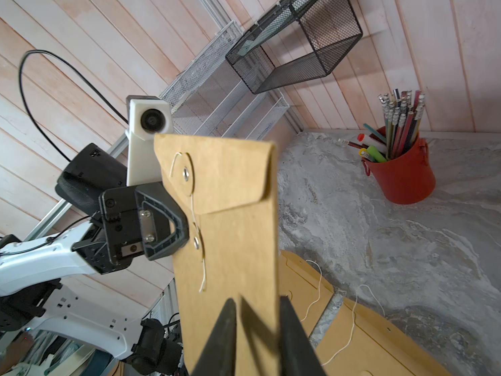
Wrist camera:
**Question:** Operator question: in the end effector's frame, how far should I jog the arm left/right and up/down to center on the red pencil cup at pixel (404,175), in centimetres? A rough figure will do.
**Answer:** Right: 25 centimetres; down: 8 centimetres.

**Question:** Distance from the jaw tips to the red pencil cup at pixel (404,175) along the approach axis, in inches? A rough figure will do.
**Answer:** 12 inches.

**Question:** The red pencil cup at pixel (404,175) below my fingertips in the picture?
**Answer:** No.

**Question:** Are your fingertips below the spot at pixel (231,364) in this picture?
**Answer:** No.

